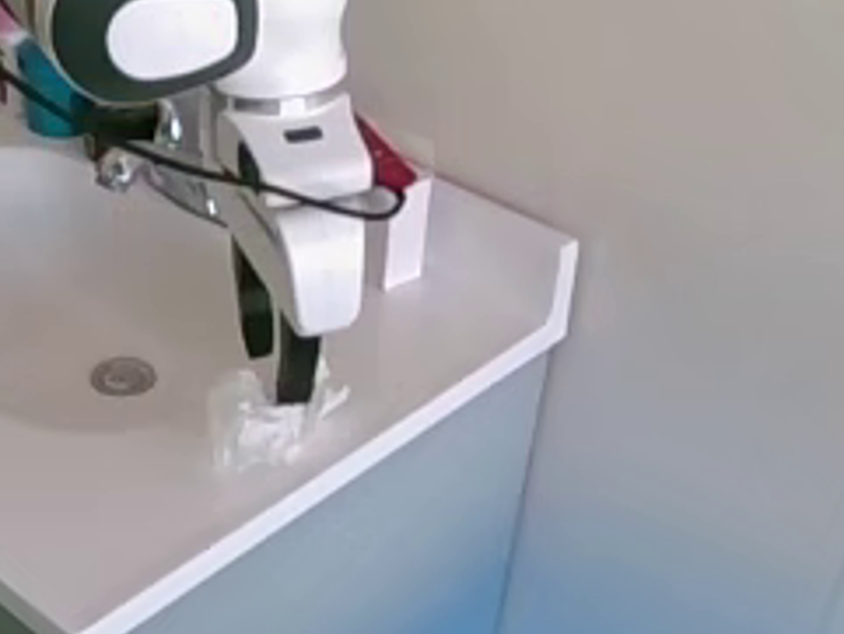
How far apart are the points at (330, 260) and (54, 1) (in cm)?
20.2
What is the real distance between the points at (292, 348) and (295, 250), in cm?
9.6
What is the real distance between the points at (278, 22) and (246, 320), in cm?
24.9
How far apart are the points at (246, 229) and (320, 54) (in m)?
0.130
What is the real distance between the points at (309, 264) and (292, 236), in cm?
1.9
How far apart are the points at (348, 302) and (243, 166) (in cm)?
9.7
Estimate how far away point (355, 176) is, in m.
0.751
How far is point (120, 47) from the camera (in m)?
0.695
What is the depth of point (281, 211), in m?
0.754
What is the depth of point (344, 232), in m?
0.759
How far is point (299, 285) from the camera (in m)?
0.762
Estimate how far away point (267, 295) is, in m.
0.927
